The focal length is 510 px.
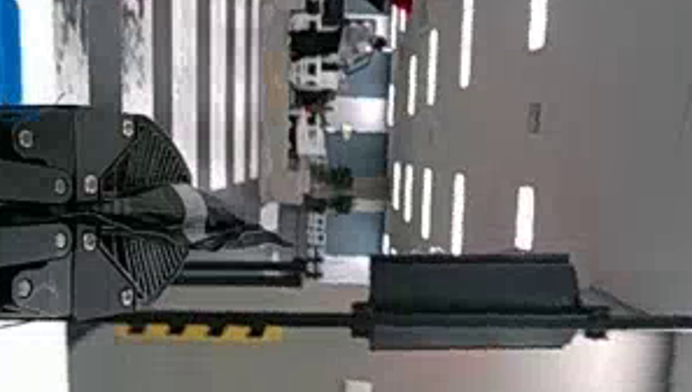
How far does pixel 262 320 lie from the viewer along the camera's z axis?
5.230ft

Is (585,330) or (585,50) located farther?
(585,50)

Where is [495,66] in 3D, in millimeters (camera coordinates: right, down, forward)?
(1526, -1322, 5188)

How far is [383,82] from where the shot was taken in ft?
38.29

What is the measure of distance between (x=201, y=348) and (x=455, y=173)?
4950 mm

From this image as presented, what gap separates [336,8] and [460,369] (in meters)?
7.06

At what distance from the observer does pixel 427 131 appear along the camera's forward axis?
865.2 centimetres

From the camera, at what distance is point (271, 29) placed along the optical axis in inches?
252.54

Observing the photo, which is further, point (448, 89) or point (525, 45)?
point (448, 89)

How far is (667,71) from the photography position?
2.50m

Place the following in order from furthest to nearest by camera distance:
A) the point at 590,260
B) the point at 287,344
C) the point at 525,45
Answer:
1. the point at 525,45
2. the point at 590,260
3. the point at 287,344

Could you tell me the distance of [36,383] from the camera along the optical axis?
1.580ft

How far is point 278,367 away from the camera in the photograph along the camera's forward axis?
232.2cm

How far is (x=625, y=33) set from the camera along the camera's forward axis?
9.420ft

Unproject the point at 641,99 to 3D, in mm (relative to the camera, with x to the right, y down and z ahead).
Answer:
(1588, -519, 2700)

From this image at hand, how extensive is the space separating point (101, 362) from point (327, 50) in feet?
23.49

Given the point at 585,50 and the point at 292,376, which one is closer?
the point at 292,376

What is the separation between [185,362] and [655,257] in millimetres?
2373

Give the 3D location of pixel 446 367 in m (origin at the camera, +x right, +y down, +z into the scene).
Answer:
(0.470, 0.806, 2.338)

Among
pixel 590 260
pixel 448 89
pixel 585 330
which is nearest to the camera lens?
pixel 585 330

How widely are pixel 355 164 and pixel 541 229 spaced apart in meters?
8.02

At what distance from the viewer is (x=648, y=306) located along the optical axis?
2.57 metres

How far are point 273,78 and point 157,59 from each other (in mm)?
3796
